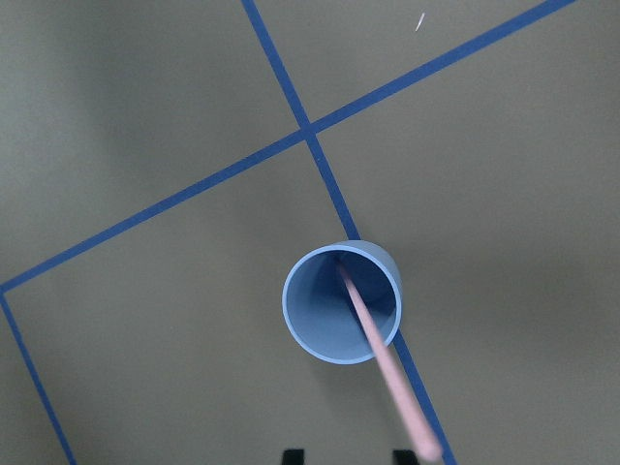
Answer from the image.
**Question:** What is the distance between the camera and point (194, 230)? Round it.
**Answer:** 43 centimetres

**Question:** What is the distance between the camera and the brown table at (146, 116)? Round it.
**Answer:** 43 centimetres

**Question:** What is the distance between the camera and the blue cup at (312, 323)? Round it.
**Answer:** 33 centimetres

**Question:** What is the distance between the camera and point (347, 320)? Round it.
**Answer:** 36 centimetres

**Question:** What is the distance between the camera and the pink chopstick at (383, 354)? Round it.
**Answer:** 24 centimetres

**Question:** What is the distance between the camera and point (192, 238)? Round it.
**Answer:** 43 centimetres

